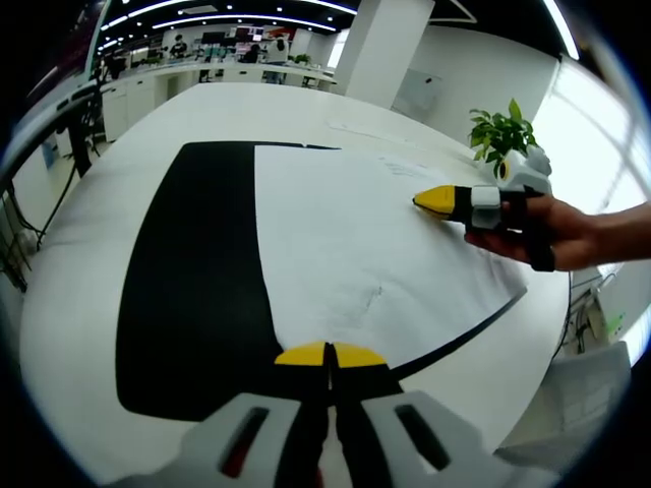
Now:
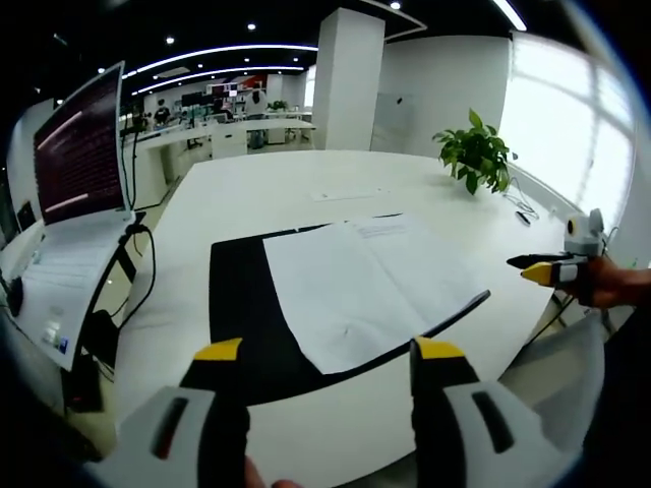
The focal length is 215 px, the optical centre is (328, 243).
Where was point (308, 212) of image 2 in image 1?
[321, 135]
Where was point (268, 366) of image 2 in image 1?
[208, 346]
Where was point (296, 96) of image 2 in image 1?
[321, 55]
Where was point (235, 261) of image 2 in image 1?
[207, 166]
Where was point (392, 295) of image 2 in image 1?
[435, 256]
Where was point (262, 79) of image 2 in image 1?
[290, 32]
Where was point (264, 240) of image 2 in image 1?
[257, 147]
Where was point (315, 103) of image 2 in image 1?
[340, 64]
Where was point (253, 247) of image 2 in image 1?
[240, 153]
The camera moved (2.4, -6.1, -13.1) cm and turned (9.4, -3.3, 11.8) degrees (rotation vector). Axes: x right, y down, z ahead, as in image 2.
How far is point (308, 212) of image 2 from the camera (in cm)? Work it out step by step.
Same point in image 1: (321, 135)
Lens distortion: too large to triangulate
Depth by eye ≈ 52.5 cm
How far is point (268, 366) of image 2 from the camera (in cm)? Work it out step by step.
Same point in image 1: (208, 346)
Lens distortion: too large to triangulate
Depth by eye ≈ 22.5 cm
